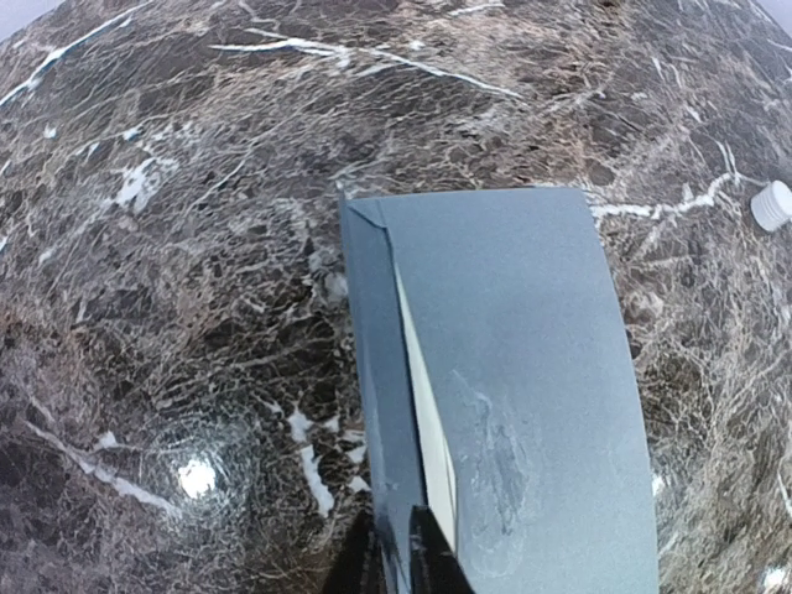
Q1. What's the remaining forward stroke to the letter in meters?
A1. 0.051 m

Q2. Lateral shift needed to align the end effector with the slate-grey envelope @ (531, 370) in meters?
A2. right: 0.052 m

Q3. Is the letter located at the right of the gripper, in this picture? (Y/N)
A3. Y

